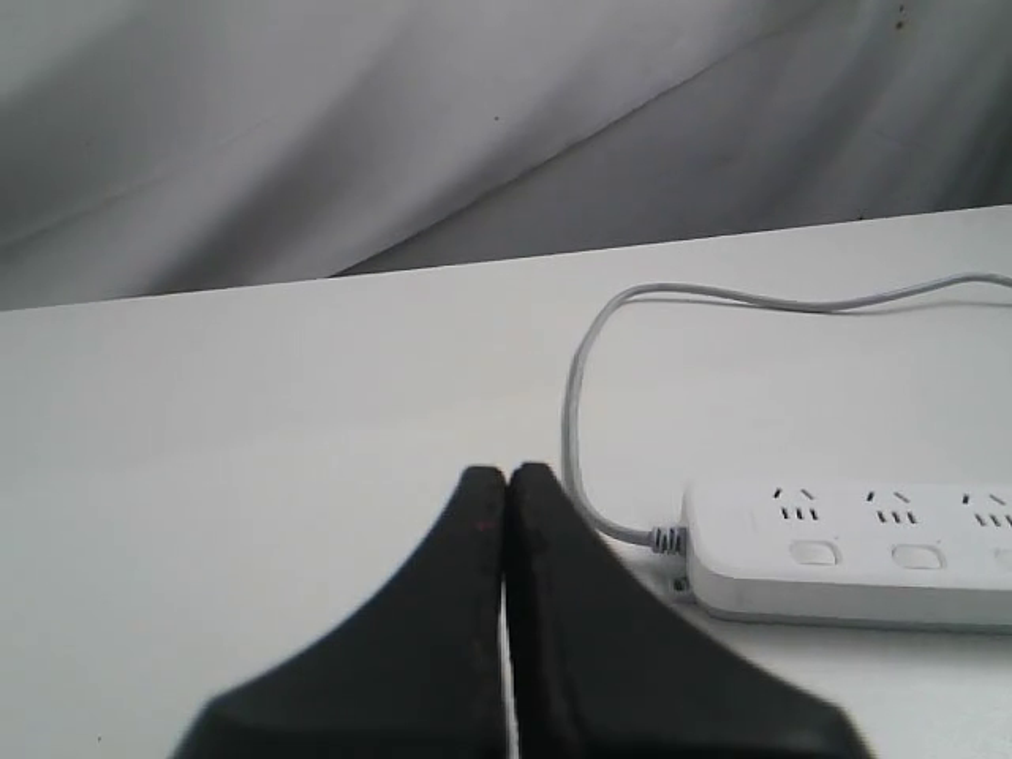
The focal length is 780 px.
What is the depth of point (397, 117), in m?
0.920
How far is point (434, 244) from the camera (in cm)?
100.9
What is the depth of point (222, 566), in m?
0.386
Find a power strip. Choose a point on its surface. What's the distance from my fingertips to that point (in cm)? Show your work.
Where the fingertips would meet: pixel (513, 551), depth ≈ 12.0 cm
Power strip: pixel (883, 554), depth ≈ 32.8 cm
Forward = object depth - fingertip depth = 32.8 - 12.0 = 20.8 cm
Right of the fingertips ≈ 15.7 cm
Down from the fingertips ≈ 5.6 cm
Straight-line distance = √(forward² + right² + down²) = √(20.8² + 15.7² + 5.6²) = 26.7 cm
